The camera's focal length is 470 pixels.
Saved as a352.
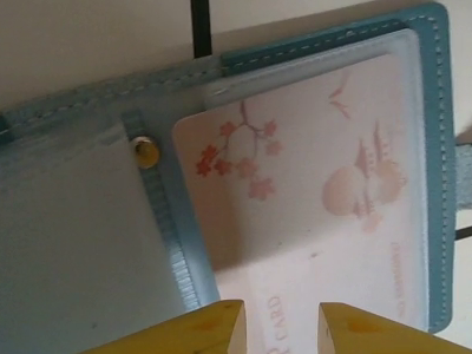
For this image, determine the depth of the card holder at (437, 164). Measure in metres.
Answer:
0.124
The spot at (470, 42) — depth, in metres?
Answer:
0.118
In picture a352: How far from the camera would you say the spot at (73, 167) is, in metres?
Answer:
0.098
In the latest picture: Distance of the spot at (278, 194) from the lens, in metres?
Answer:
0.107
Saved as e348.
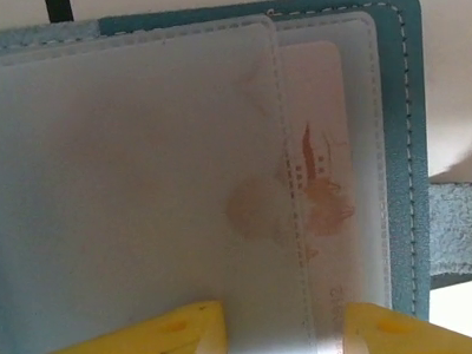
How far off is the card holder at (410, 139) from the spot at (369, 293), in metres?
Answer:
0.033
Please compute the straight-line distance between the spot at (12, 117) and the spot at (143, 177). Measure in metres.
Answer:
0.024
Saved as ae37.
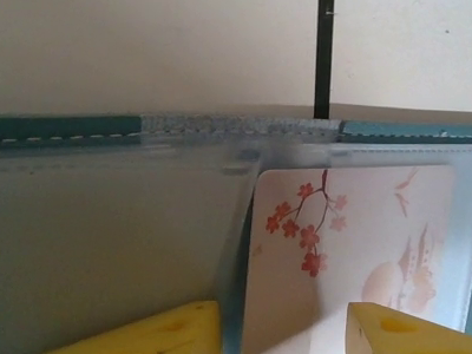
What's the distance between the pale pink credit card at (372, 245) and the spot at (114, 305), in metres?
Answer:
0.056
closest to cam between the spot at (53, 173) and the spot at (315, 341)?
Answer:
spot at (53, 173)
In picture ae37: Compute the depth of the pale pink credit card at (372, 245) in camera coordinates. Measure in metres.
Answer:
0.105
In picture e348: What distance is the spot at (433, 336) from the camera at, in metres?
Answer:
0.073
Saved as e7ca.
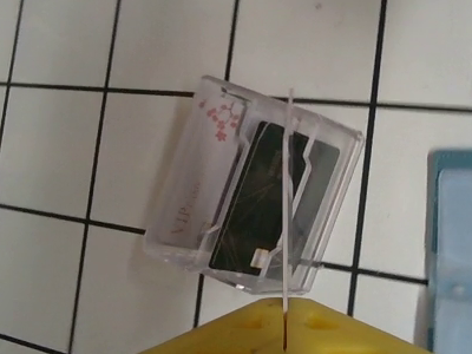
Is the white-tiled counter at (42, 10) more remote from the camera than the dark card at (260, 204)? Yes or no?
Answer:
Yes.
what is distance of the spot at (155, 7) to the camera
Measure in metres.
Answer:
0.344
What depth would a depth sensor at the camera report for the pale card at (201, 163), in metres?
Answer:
0.260
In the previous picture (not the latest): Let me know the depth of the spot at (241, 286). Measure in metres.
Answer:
0.097
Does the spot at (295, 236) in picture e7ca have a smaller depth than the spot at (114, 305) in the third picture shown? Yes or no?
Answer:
No.
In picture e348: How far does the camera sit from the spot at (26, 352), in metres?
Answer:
0.093
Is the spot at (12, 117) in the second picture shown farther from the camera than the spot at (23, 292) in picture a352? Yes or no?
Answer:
No.
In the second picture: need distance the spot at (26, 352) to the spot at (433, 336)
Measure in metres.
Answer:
0.074
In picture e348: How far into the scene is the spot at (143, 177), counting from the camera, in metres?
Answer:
0.085
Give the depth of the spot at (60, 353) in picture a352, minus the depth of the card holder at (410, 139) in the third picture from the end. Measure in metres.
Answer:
0.021
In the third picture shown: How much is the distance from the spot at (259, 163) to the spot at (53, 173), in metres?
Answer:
0.036
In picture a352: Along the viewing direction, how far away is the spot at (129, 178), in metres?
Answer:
0.102
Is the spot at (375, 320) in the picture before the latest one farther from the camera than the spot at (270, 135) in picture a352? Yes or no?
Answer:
No.
